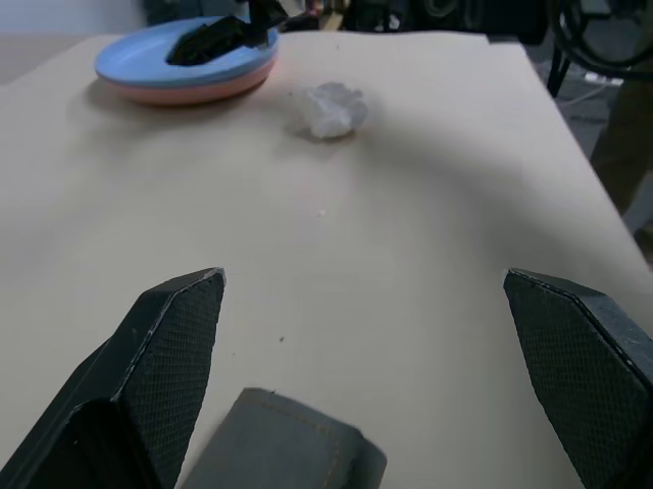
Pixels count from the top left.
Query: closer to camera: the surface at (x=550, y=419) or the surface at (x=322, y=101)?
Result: The surface at (x=550, y=419).
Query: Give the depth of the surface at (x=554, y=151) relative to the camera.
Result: 12.4 inches.
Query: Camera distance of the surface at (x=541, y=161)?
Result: 12.0 inches.
